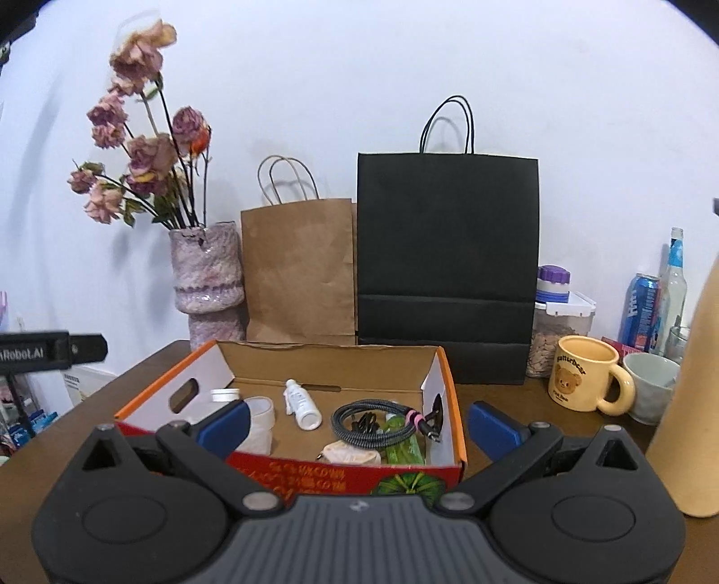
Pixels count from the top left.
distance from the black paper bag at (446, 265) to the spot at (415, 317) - 3 inches
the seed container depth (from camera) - 17 inches
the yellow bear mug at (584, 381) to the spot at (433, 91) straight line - 20 inches
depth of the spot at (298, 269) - 21 inches
